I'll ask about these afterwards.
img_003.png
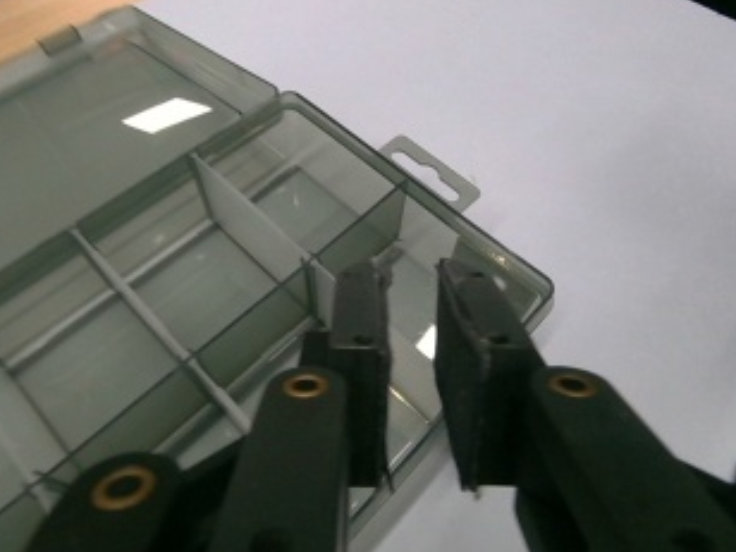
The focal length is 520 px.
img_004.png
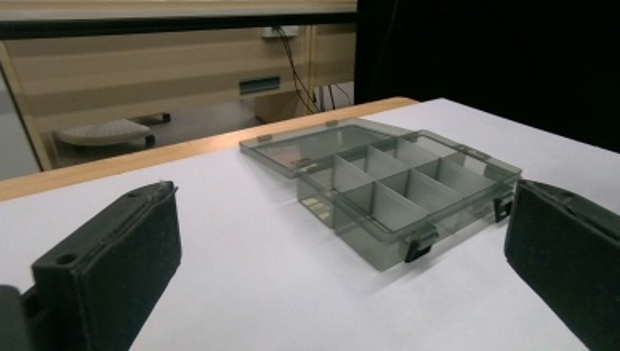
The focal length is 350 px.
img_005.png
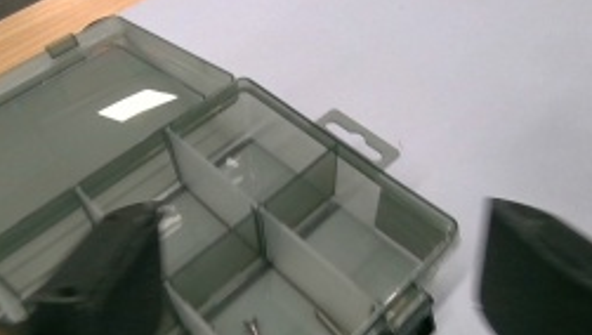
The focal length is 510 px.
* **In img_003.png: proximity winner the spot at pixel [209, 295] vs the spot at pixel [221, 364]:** spot at pixel [221, 364]
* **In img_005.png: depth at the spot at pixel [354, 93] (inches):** 12.2
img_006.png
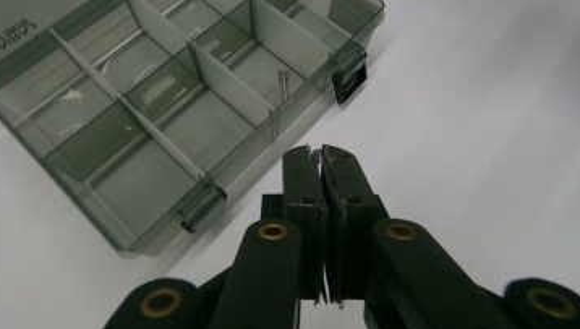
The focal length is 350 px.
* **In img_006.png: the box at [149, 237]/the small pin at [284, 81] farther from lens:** small pin
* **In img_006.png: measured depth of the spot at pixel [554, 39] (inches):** 10.0
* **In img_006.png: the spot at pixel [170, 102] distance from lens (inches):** 8.4
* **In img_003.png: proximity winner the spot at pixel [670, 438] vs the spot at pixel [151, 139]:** spot at pixel [670, 438]
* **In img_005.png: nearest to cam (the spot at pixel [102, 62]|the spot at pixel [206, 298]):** spot at pixel [206, 298]
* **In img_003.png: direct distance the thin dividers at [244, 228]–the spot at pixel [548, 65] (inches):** 7.7
